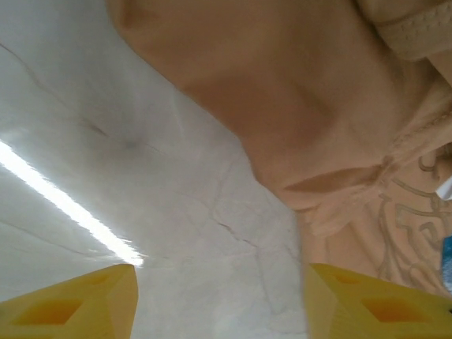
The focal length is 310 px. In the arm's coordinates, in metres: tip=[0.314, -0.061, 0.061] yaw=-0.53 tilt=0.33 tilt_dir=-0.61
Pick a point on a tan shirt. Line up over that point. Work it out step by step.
Tan shirt: pixel (285, 75)
Going straight down, the gripper lands at: (186, 204)
Error right in the image ≈ 0.033 m
Error up in the image ≈ 0.052 m
Image right, in the arm's axes = (cos(yaw), sin(yaw)) = (cos(-0.53), sin(-0.53)) = (0.863, -0.506)
Image up, in the arm's axes = (-sin(yaw), cos(yaw)) = (0.506, 0.863)
Move = error right × image right + error up × image up = 0.033 × (0.863, -0.506) + 0.052 × (0.506, 0.863) = (0.055, 0.028) m
Goal = tip + move = (0.314, -0.061) + (0.055, 0.028) = (0.369, -0.033) m
Length of the move = √(0.055² + 0.028²) = 0.062 m
Lined up to begin with (within 0.02 m)? 0.062 ≥ 0.02, so no
